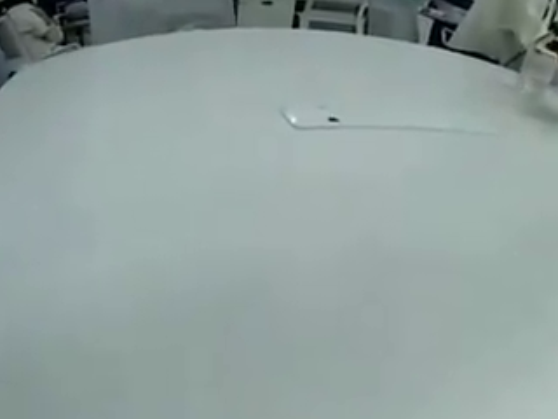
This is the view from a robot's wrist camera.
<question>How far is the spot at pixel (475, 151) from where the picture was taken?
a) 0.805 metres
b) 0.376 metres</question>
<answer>b</answer>
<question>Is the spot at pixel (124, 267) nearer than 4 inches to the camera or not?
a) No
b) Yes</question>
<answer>a</answer>
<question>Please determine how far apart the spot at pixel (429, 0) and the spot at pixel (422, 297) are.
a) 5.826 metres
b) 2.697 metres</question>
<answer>a</answer>
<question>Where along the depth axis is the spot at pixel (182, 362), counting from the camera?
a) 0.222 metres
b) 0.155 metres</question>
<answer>b</answer>
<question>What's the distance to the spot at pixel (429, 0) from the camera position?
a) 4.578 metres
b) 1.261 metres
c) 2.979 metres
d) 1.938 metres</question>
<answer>a</answer>
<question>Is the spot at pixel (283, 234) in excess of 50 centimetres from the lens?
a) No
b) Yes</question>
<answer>a</answer>
